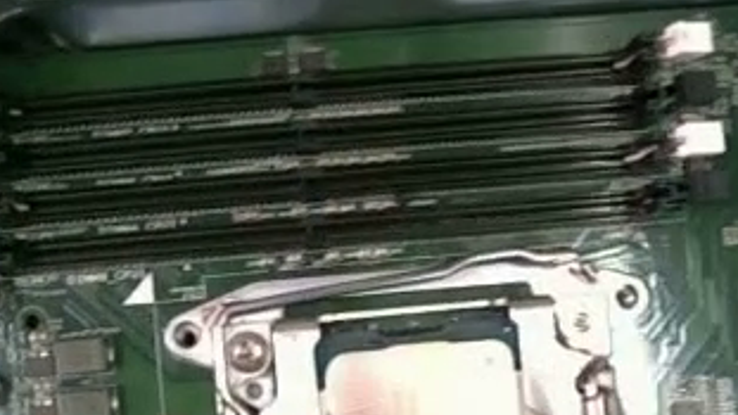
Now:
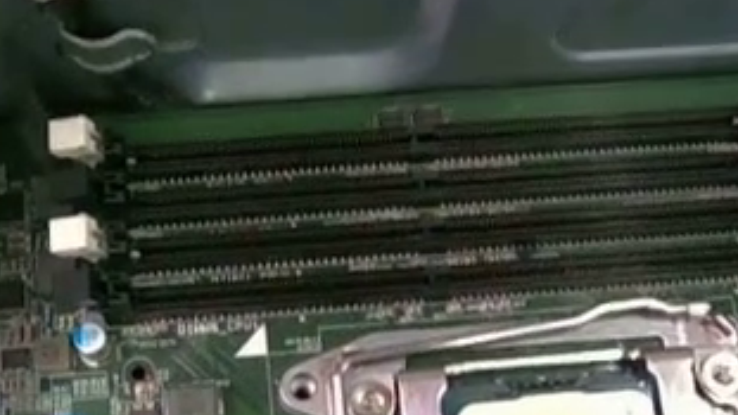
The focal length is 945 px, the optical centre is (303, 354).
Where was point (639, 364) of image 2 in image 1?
[503, 311]
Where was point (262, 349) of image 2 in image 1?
[149, 298]
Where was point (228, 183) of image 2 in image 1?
[113, 132]
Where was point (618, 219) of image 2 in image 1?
[494, 166]
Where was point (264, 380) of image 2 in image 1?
[151, 328]
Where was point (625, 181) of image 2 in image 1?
[503, 128]
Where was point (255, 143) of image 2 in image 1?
[138, 91]
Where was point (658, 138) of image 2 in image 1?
[538, 83]
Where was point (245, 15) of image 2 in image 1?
out of view
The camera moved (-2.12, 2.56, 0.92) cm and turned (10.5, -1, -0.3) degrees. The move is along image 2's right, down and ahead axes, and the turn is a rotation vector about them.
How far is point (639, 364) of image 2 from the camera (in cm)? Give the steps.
Match in image 1: (503, 311)
Lens distortion: small
With the camera's turn undone = (503, 311) rotated by (-10.5, 1, 0.3) degrees = (522, 486)
Disparity in y = 486 − 364 = 122 px
Pixels from centre = 486 − 354 = 132 px
Depth = (focal length × move down − pixels from centre × move ahead) ÷ disparity = (945 × 2.56 − 132 × 0.92) ÷ 122 = (2419.2 − 121.44) ÷ 122 = 2297.76 ÷ 122 = 18.8 cm
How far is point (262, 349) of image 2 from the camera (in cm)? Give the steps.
Match in image 1: (149, 298)
Lens distortion: small
With the camera's turn undone = (149, 298) rotated by (-10.5, 1, 0.3) degrees = (165, 471)
Disparity in y = 471 − 349 = 122 px
Pixels from centre = 471 − 354 = 117 px
Depth = (focal length × move down − pixels from centre × move ahead) ÷ disparity = (945 × 2.56 − 117 × 0.92) ÷ 122 = (2419.2 − 107.64) ÷ 122 = 2311.56 ÷ 122 = 18.9 cm
